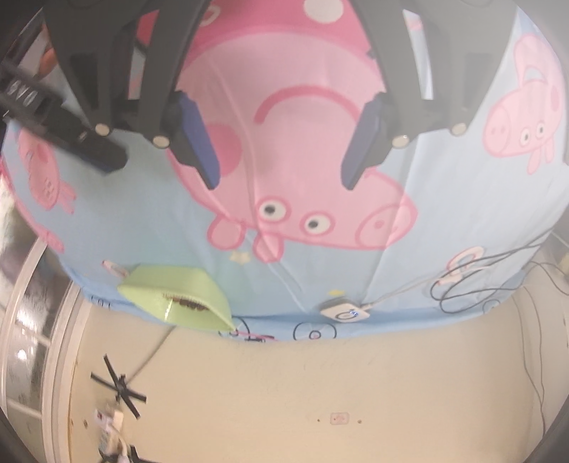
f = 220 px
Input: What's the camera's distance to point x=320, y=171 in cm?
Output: about 16.4 cm
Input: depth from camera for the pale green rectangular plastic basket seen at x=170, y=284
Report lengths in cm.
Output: about 25.6 cm
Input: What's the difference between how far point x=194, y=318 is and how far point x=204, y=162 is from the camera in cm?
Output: about 28.5 cm
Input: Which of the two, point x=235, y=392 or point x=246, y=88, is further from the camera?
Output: point x=235, y=392
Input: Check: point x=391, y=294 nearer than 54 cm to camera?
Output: yes
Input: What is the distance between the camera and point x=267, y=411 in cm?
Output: about 30.8 cm
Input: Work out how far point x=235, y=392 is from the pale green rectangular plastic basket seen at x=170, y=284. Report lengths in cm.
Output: about 25.9 cm
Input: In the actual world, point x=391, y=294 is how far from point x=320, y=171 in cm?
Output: about 25.2 cm
